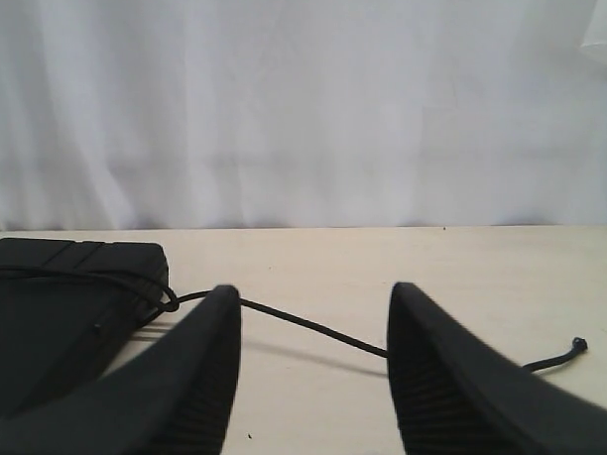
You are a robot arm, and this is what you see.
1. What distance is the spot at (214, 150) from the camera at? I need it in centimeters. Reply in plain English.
From the viewpoint of this photo, the spot at (214, 150) is 71.1 centimeters away.
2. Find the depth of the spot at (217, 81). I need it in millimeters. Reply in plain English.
Measured from the camera, the spot at (217, 81) is 660 millimeters away.
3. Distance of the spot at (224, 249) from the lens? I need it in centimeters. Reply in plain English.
From the viewpoint of this photo, the spot at (224, 249) is 70.3 centimeters away.
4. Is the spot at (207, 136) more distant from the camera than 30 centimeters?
Yes
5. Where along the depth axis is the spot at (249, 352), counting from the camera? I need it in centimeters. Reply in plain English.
The spot at (249, 352) lies at roughly 48.7 centimeters from the camera.
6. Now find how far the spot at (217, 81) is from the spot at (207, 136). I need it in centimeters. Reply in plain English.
The distance separating the spot at (207, 136) and the spot at (217, 81) is roughly 8.2 centimeters.
